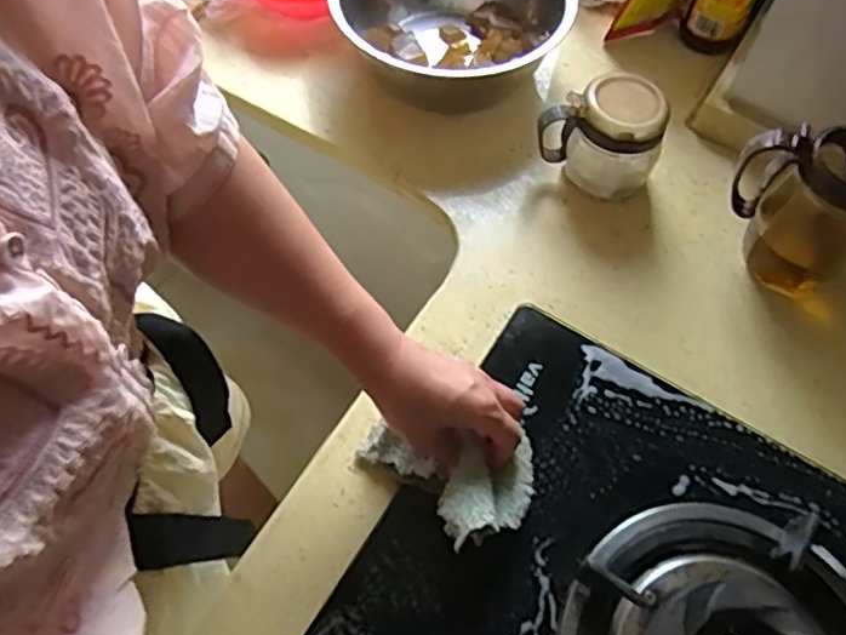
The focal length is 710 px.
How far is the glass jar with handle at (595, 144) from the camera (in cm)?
67.9
